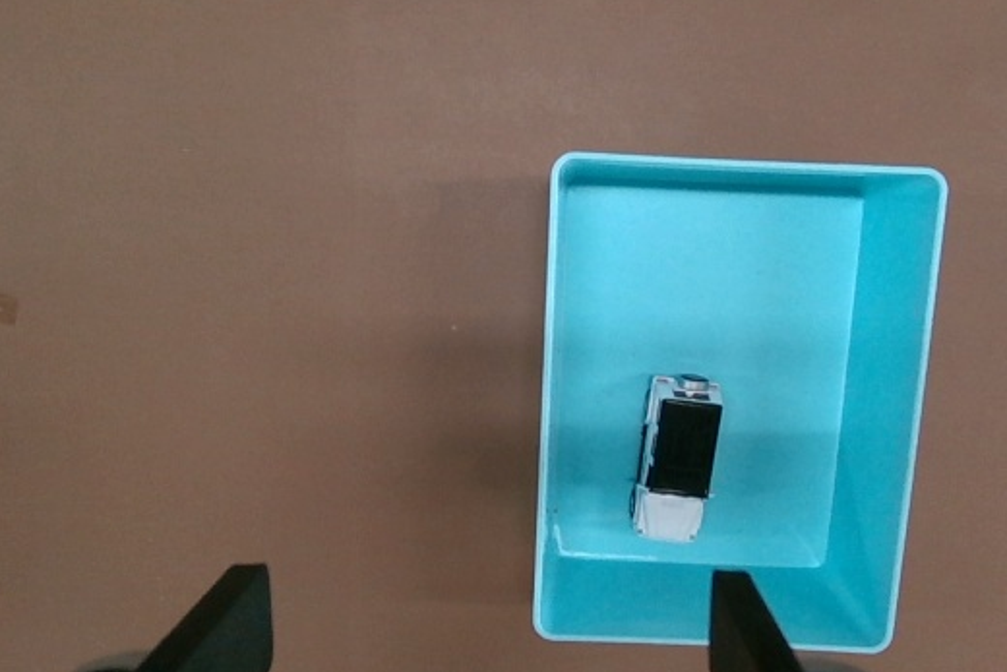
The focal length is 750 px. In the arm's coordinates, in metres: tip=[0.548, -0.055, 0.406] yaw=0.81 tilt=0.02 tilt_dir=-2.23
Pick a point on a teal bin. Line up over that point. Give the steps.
Teal bin: at (781, 279)
Spot straight below the gripper: (540, 331)
Offset right in the picture ≈ 0.181 m
Offset up in the picture ≈ 0.038 m
Picture right, in the arm's axes = (cos(yaw), sin(yaw)) = (cos(0.81), sin(0.81)) = (0.689, 0.724)
Picture up, in the arm's axes = (-sin(yaw), cos(yaw)) = (-0.724, 0.689)
Move = offset right · picture right + offset up · picture up = 0.181 · (0.689, 0.724) + 0.038 · (-0.724, 0.689) = (0.097, 0.157) m
Goal = tip + move = (0.548, -0.055) + (0.097, 0.157) = (0.645, 0.102) m
Length of the move = √(0.097² + 0.157²) = 0.185 m
Already lined up (within 0.02 m)? 0.185 ≥ 0.02, so no
